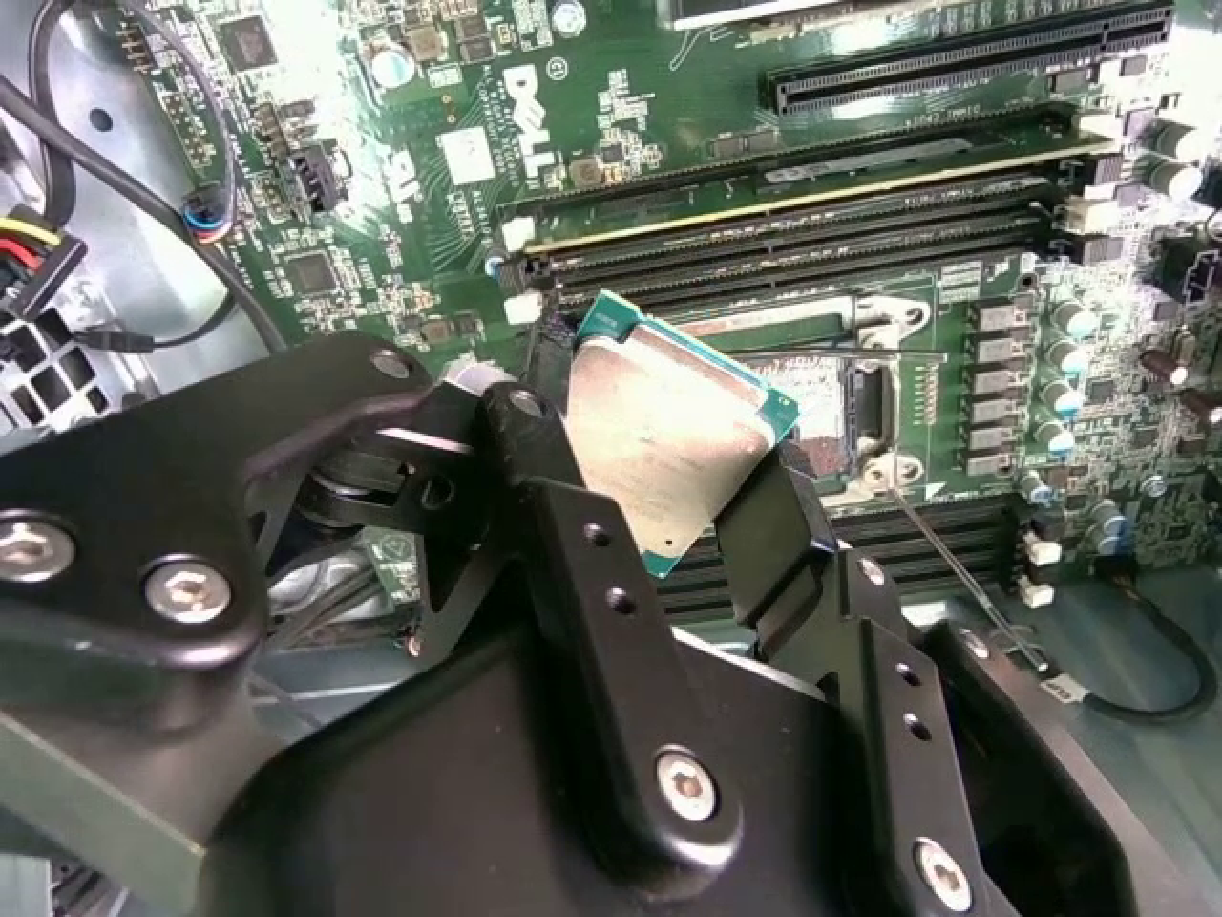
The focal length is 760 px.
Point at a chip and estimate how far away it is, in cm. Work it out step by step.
Position in the image: (249, 46)
Endpoints: (224, 51), (270, 36)
Span in pixels = sqrt((270 - 224)**2 + (51 - 36)**2) = 48 px
Real span ~ 1.2 cm
Distance from the camera = focal length * real span / span in pixels = 760 * 1.2 / 48 = 19.0 cm
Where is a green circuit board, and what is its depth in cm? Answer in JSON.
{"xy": [455, 113], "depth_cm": 19.2}
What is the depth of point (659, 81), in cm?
18.7
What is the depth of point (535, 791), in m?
0.066
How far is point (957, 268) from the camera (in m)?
0.212
